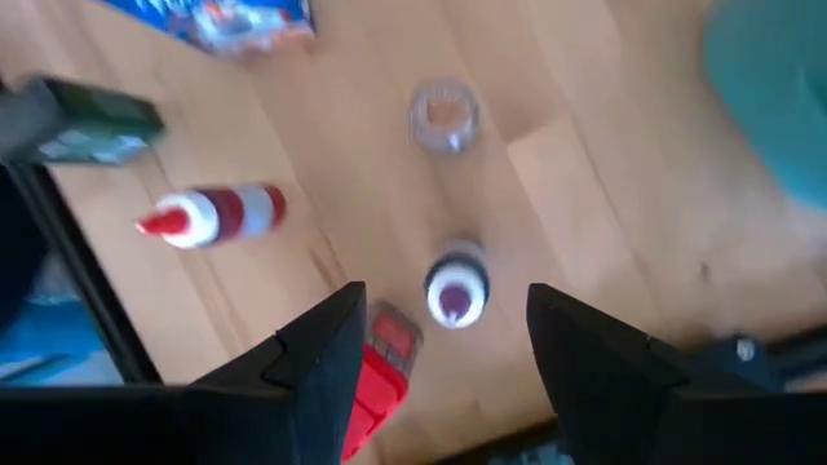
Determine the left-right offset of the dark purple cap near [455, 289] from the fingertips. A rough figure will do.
I'd say 1cm to the right.

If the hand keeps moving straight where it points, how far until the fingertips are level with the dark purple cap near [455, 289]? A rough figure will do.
Around 8cm to go.

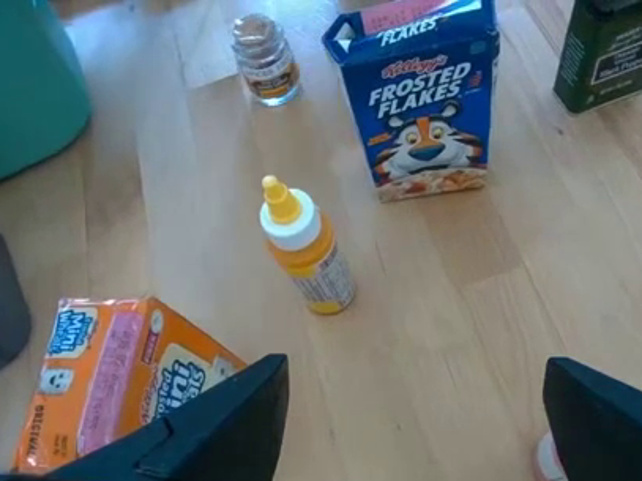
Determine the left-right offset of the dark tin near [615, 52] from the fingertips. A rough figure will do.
I'd say 14cm to the right.

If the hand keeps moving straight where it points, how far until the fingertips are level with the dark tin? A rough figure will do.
Around 25cm to go.

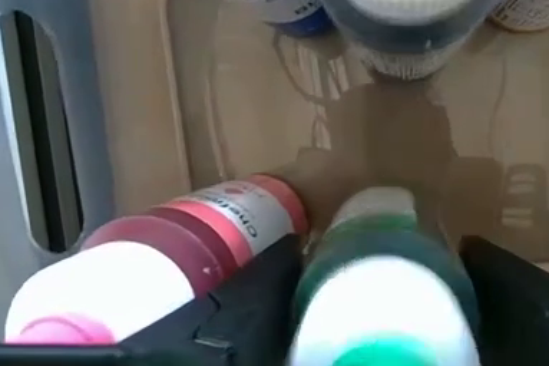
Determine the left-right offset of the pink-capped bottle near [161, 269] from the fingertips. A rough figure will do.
I'd say 4cm to the left.

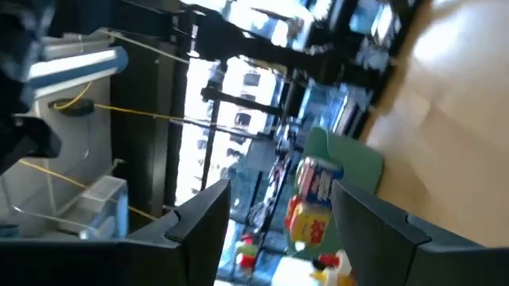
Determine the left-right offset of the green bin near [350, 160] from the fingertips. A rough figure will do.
I'd say 16cm to the right.

